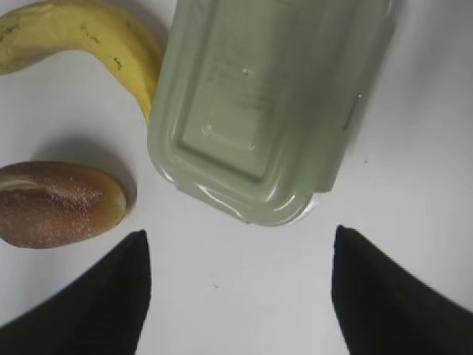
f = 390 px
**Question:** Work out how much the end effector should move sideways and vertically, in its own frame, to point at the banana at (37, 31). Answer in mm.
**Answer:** Left by 132 millimetres, up by 53 millimetres.

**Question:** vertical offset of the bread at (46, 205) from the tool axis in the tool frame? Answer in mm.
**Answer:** Down by 53 millimetres.

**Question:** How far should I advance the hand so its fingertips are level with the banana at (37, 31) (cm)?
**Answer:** Roughly 18.2 centimetres.

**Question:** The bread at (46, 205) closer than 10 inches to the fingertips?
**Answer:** Yes.

